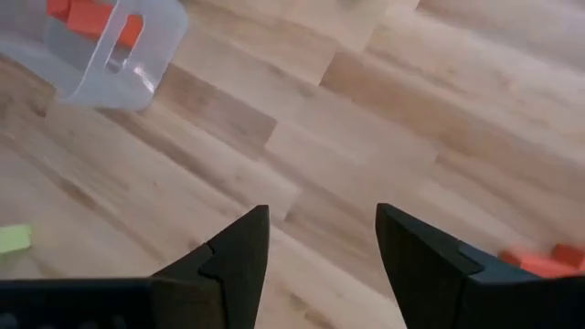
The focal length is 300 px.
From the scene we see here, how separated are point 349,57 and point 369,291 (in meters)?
0.205

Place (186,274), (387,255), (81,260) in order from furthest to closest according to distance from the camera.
(81,260), (387,255), (186,274)

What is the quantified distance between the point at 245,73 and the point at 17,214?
1.112 ft

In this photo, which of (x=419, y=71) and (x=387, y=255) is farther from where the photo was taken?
(x=419, y=71)

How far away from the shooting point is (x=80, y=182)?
338 mm

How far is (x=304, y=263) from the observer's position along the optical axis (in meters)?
0.269

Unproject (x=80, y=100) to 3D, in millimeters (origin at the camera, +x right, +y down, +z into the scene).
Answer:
(-185, -55, 249)

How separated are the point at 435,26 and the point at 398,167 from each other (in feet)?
0.401

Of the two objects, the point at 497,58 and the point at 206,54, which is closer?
the point at 497,58

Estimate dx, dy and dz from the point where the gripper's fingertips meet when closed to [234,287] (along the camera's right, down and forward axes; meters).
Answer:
(-0.025, 0.008, -0.044)

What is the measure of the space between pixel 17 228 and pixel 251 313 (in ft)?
1.367

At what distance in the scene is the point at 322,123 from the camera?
0.268m

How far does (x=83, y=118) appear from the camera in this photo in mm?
340

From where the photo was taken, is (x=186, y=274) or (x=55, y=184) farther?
(x=55, y=184)

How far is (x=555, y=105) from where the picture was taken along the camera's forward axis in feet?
0.731

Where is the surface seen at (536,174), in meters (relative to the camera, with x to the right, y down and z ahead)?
(0.182, 0.007, 0.225)

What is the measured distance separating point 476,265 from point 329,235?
0.205 metres

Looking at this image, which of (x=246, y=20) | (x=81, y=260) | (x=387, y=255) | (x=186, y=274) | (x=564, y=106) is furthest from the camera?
(x=81, y=260)

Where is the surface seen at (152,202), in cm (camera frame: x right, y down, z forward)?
(-15.5, 3.9, 31.2)

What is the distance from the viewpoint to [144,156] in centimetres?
31.6

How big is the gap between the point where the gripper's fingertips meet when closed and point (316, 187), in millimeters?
159

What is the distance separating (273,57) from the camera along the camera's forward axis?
0.282 m

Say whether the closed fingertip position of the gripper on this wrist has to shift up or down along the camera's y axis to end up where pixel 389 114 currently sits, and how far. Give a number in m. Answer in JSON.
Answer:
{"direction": "up", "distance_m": 0.062}

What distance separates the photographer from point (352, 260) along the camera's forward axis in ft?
0.848

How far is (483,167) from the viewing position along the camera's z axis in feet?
0.768

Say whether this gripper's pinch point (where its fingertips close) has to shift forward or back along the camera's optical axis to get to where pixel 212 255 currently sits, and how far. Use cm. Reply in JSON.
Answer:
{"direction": "back", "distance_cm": 4.2}

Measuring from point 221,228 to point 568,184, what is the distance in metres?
0.290
